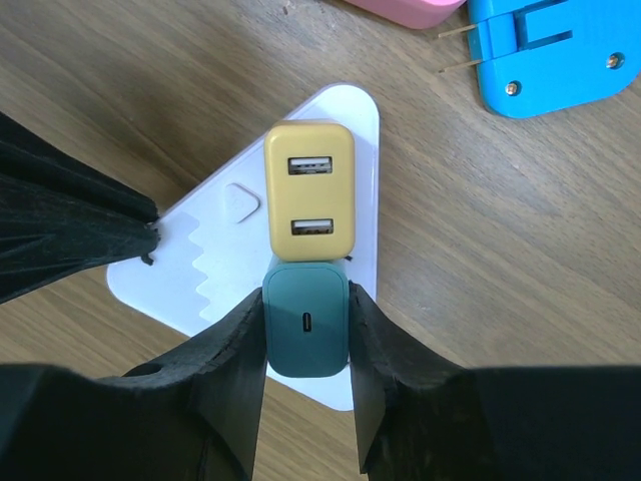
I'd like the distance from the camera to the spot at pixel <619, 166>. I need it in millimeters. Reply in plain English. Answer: The spot at pixel <619, 166> has a depth from the camera of 170 mm.
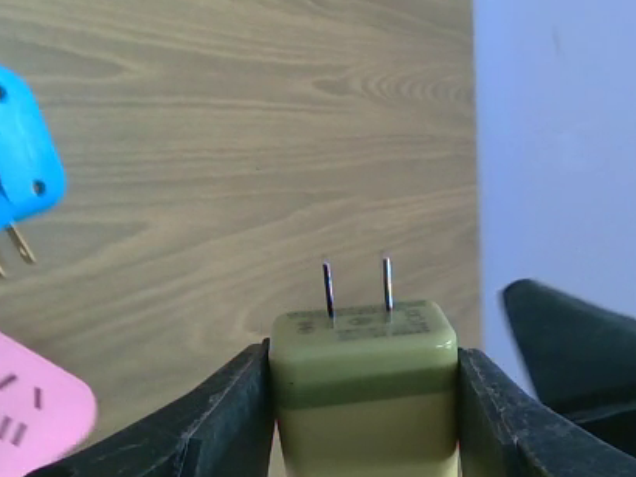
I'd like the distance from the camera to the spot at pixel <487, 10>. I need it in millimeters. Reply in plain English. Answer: The spot at pixel <487, 10> has a depth from the camera of 647 mm.
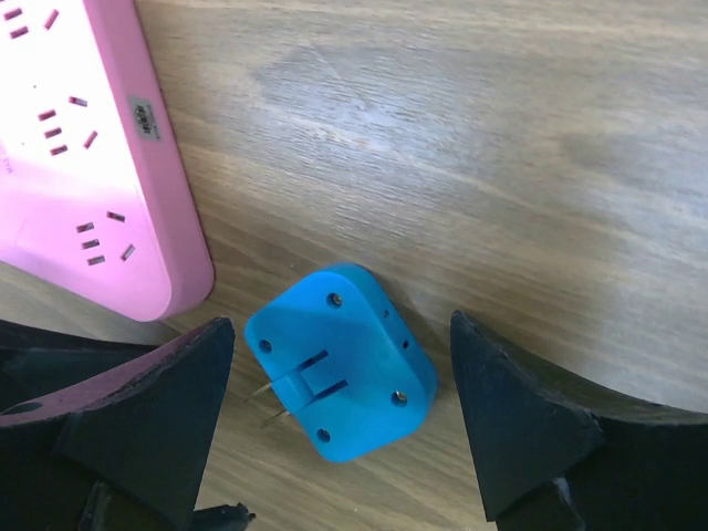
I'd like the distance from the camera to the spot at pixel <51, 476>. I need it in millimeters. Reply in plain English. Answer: The spot at pixel <51, 476> has a depth from the camera of 62 mm.
